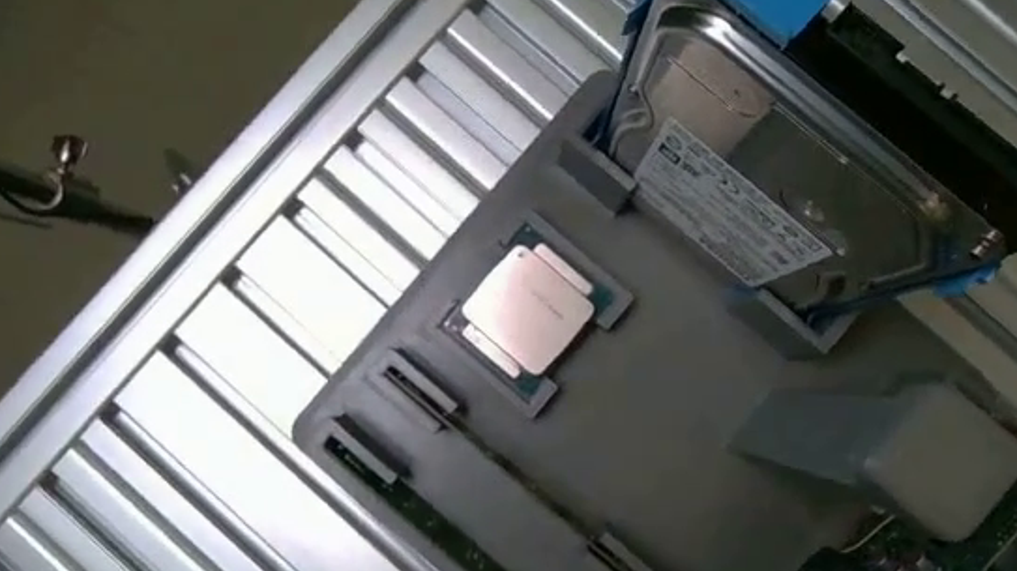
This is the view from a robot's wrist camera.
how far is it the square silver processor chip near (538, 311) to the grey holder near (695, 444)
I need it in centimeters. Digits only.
8.6
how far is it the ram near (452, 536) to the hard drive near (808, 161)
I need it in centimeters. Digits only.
19.2
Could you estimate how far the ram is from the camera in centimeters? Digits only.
29.6
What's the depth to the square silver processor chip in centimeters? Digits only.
29.5
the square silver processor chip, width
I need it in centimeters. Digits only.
4.3
